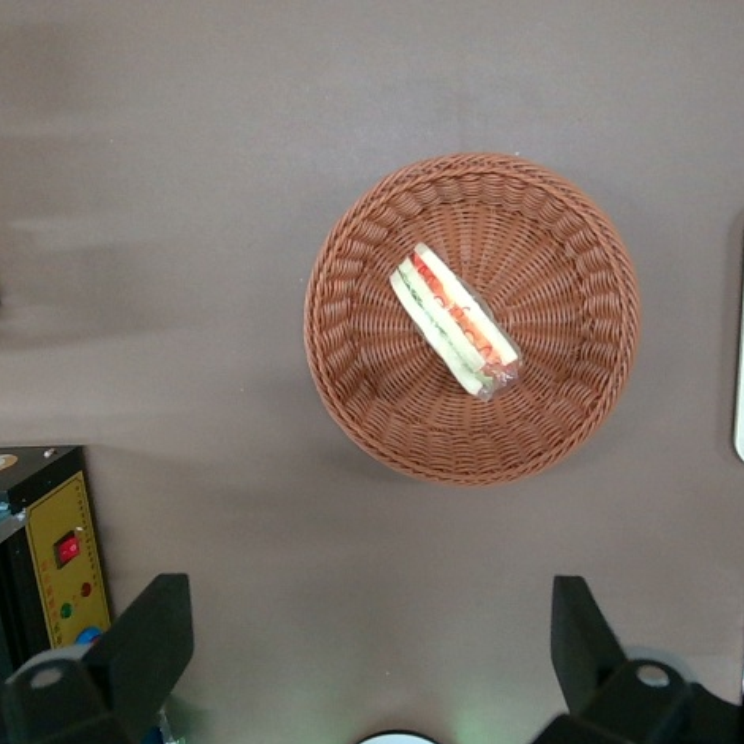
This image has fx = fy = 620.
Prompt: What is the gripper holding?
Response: Nothing, it's open and empty.

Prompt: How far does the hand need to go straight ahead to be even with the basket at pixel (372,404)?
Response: 0.426 meters

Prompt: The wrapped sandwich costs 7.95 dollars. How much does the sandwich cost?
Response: 7.95 dollars

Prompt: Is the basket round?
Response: Yes, the basket is round.

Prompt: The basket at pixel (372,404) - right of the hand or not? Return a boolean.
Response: false

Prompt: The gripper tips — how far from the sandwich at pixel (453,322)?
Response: 0.353 meters

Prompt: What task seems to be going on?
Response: The robot seems to be either picking up a wrapped sandwich from a wicker basket or has just placed it there.

